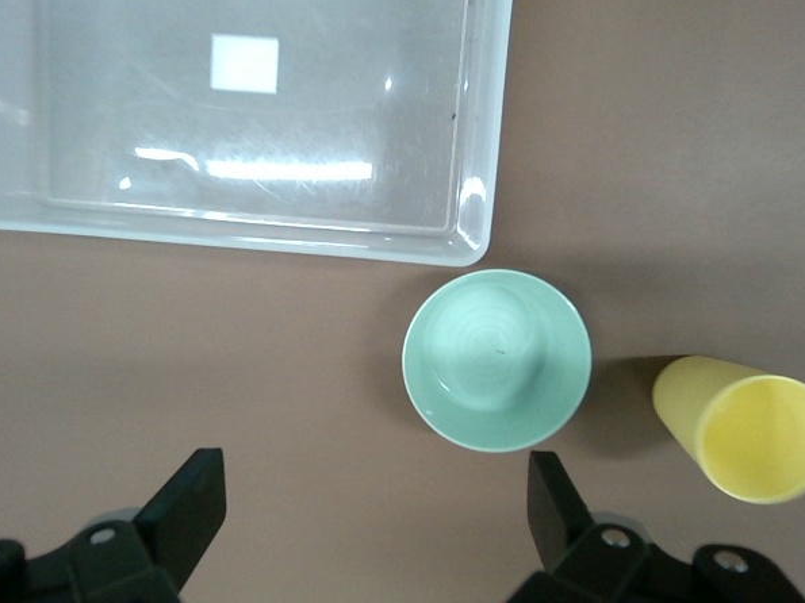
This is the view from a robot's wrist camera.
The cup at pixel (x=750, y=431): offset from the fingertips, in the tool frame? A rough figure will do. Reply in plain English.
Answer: In the gripper's own frame, the offset from the fingertips to the cup at pixel (x=750, y=431) is 228 mm to the right, 47 mm down and 165 mm forward.
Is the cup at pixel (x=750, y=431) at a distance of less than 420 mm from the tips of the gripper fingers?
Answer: Yes
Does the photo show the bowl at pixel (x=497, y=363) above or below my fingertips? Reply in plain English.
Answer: The bowl at pixel (x=497, y=363) appears above the fingertips in the photo.
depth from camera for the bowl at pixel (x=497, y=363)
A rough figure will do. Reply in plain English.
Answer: The camera is 374 mm from the bowl at pixel (x=497, y=363).
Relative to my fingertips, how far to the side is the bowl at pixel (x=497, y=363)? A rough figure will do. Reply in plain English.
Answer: Close to 73 mm to the right.
